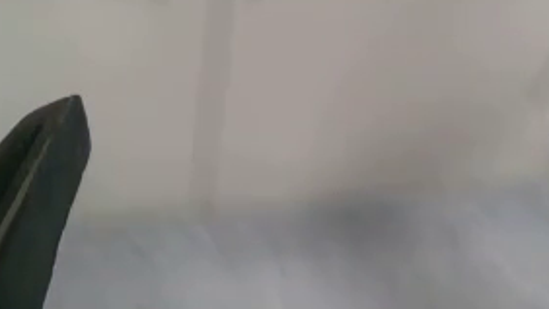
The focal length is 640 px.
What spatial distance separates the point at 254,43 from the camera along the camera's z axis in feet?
1.942

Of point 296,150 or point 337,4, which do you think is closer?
point 337,4

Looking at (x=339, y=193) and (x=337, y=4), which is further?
(x=339, y=193)

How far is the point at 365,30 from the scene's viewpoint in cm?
60.5

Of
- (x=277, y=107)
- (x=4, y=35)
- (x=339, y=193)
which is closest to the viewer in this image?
(x=4, y=35)

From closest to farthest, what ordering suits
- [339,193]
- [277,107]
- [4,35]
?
[4,35] < [277,107] < [339,193]

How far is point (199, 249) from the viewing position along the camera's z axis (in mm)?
945

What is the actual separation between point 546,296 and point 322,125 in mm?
536

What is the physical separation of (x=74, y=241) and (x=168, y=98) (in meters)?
0.373

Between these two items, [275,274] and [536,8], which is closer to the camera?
[536,8]

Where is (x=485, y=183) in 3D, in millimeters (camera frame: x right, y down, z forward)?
(321, 43, 966)

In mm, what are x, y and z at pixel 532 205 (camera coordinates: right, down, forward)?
(441, 85, 1082)

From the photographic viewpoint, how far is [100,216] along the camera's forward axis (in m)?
0.836

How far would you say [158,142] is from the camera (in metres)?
0.709

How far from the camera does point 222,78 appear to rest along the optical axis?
2.067 feet

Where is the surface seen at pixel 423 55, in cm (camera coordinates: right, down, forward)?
(15.5, -10.5, 66.0)

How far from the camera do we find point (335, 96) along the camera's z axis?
694 millimetres

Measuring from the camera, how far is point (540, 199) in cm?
109.1

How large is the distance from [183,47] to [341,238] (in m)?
0.510

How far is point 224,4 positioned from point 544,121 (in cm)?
49.7

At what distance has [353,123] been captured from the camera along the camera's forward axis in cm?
74.9

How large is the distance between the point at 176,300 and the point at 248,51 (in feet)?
1.465

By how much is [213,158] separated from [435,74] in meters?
0.274
